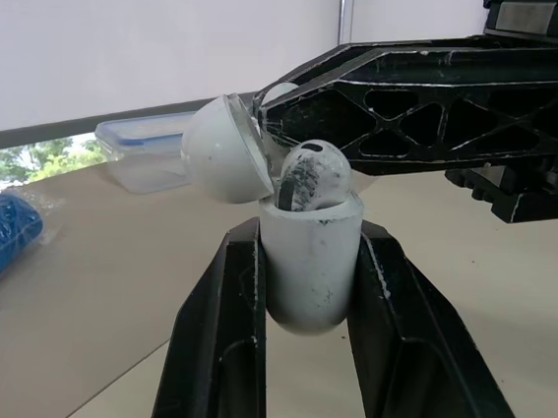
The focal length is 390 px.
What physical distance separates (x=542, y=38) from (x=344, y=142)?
0.177ft

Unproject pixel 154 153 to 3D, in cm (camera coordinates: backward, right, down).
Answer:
(-45.2, -14.7, -6.5)

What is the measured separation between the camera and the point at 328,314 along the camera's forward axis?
0.247 ft

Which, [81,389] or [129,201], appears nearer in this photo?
[81,389]

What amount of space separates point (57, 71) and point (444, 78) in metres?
0.730

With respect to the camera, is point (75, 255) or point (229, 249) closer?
point (229, 249)

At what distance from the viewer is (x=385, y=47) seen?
0.271ft

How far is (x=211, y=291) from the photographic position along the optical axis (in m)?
0.068

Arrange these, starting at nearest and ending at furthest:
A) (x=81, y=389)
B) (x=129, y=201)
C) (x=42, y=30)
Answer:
(x=81, y=389) < (x=129, y=201) < (x=42, y=30)

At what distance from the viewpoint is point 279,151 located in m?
0.082

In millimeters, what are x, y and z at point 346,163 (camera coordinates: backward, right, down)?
(-71, 12, -8)

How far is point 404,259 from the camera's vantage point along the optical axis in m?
0.073

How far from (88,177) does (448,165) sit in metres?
0.520

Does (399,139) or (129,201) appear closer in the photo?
(399,139)

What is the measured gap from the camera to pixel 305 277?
7.2cm

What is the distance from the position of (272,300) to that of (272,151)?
3.1 centimetres

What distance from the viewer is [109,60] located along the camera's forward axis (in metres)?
0.708

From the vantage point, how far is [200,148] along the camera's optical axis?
69 mm

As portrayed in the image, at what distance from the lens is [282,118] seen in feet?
0.265

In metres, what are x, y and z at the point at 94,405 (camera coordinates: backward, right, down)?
(-0.200, -0.097, 0.103)

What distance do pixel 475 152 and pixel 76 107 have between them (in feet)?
2.435

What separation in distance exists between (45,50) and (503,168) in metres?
0.728

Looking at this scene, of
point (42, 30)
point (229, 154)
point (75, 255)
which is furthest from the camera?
point (42, 30)
